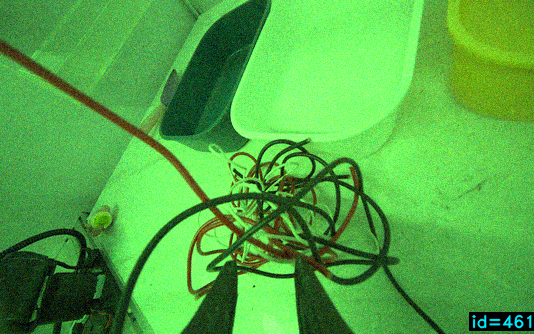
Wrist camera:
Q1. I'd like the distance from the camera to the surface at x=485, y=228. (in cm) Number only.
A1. 12.1

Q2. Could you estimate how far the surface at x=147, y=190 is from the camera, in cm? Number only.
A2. 38.1

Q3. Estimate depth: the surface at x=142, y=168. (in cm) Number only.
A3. 42.8

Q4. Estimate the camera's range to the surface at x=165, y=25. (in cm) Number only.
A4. 62.8

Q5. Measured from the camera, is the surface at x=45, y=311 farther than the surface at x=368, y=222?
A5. Yes.

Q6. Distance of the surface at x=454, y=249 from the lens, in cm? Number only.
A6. 12.4

